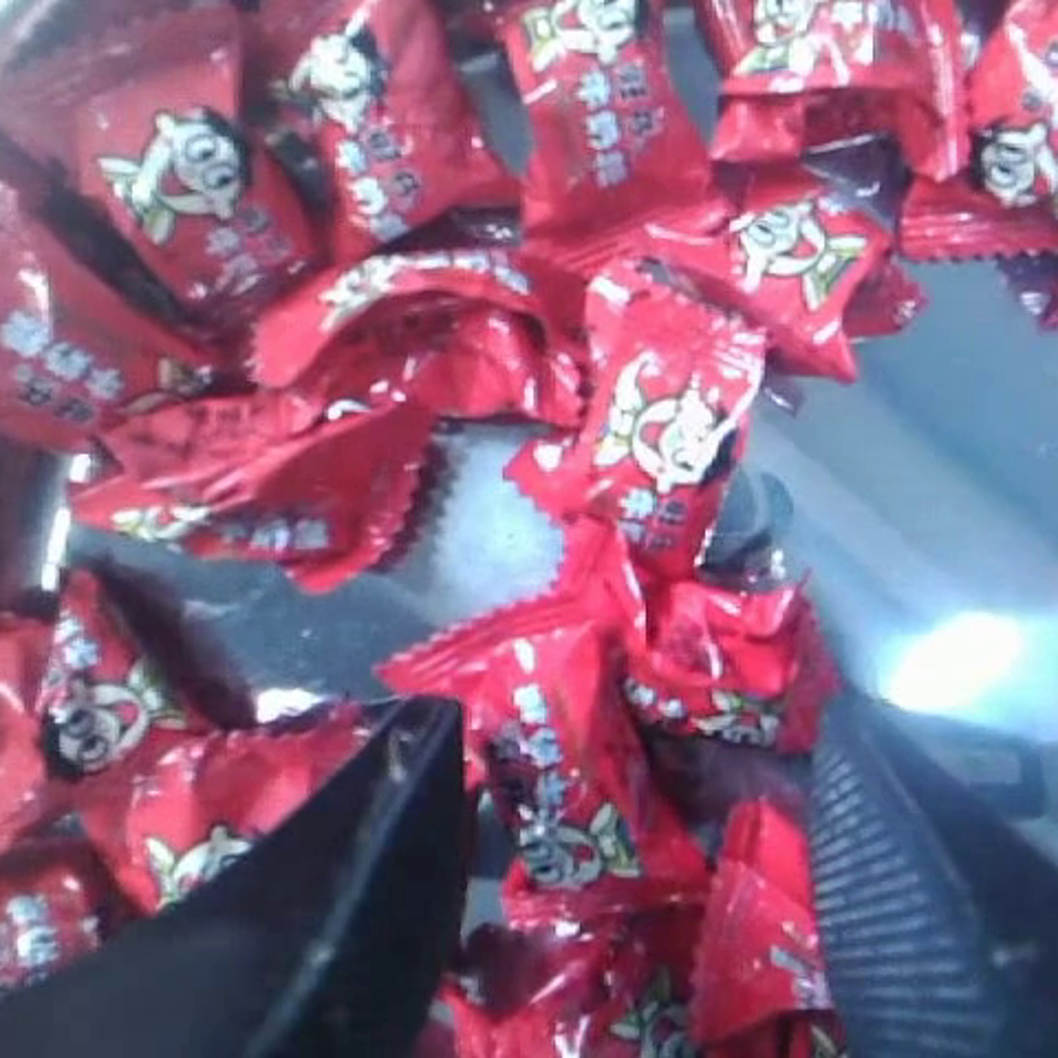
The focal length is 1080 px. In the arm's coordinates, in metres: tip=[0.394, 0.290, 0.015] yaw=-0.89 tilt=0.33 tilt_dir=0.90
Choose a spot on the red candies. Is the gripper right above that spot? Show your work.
Red candies: at (664, 430)
Going straight down, the gripper lands at: (648, 754)
Error right in the picture ≈ 0.001 m
Error up in the picture ≈ 0.038 m
Picture right, in the arm's axes = (cos(yaw), sin(yaw)) = (cos(-0.89), sin(-0.89)) = (0.629, -0.777)
Picture up, in the arm's axes = (-sin(yaw), cos(yaw)) = (0.777, 0.629)
Move = error right × picture right + error up × picture up = 0.001 × (0.629, -0.777) + 0.038 × (0.777, 0.629) = (0.030, 0.023) m
Target = tip + move = (0.394, 0.290) + (0.030, 0.023) = (0.424, 0.313) m
Distance to move = √(0.030² + 0.023²) = 0.038 m
Lined up (within 0.02 m)? 0.038 ≥ 0.02, so no
